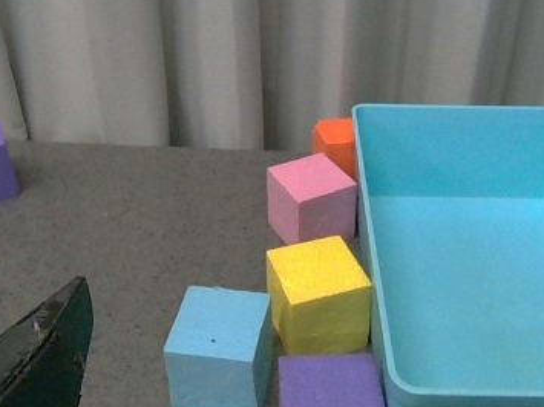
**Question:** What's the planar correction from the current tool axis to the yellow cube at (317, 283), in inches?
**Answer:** right 0.7 inches, down 8.6 inches

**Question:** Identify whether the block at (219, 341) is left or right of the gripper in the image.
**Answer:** left

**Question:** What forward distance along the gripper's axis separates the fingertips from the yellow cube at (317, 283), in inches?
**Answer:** 9.7 inches

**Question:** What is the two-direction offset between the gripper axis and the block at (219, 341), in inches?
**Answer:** left 1.8 inches, down 8.8 inches

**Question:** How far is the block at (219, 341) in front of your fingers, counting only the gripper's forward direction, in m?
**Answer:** 0.198 meters

